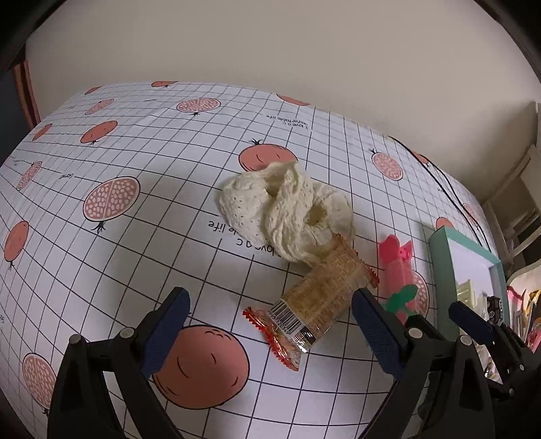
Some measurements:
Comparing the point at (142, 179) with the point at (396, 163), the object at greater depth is the point at (396, 163).
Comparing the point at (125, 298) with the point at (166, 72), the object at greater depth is the point at (166, 72).
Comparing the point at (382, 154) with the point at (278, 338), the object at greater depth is the point at (382, 154).
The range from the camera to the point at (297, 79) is thirty-three centimetres.
